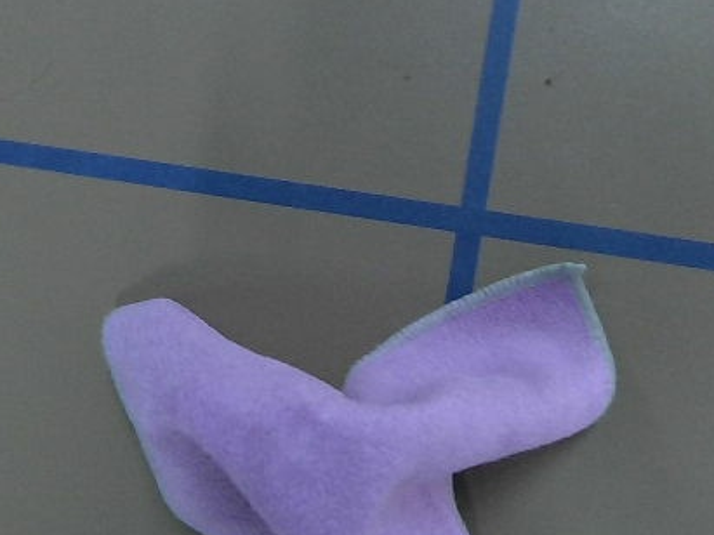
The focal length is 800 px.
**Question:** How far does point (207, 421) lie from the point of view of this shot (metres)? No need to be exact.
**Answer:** around 0.24 m

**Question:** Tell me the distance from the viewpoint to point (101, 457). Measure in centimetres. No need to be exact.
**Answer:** around 33 cm

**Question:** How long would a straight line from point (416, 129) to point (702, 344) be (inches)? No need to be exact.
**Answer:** around 5 in

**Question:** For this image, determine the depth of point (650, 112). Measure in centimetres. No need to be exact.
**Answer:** around 30 cm

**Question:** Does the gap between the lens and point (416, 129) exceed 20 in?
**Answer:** no

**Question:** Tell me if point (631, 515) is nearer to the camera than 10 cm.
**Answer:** no

